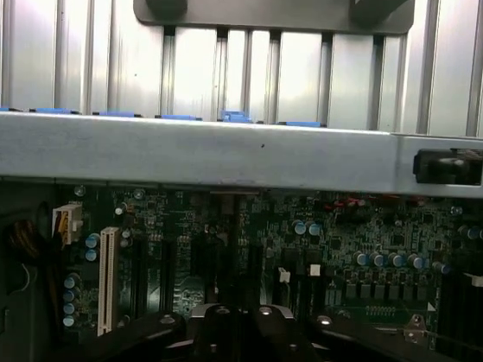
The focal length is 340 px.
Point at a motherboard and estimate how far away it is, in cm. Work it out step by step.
Location: (367, 258)
Endpoints: (66, 263), (479, 251)
Apparent span = sqrt((479 - 66)^2 + (263 - 251)^2) = 413 px
Real span: about 30.1 cm
Depth = focal length * real span / apparent span = 340 * 30.1 / 413 = 24.8 cm
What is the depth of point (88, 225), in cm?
24.1
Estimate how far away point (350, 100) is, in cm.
25.9
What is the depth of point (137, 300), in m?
0.24
